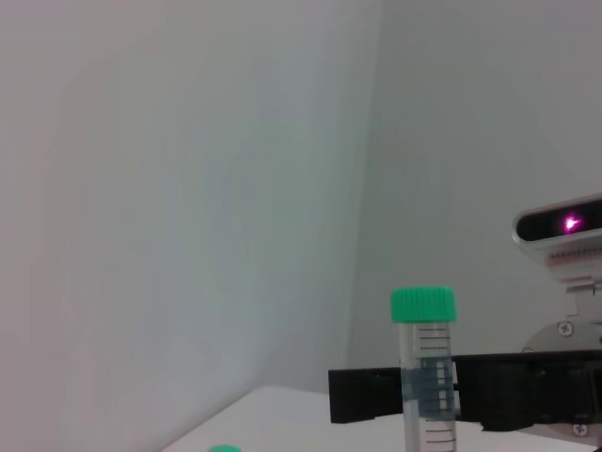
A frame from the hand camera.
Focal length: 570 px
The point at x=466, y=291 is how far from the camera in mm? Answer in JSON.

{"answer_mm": 1093}

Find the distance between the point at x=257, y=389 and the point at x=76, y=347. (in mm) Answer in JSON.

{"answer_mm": 348}

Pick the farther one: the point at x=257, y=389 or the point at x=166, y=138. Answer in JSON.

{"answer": "point at x=257, y=389"}

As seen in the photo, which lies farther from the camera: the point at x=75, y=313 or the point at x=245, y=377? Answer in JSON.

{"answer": "point at x=245, y=377"}

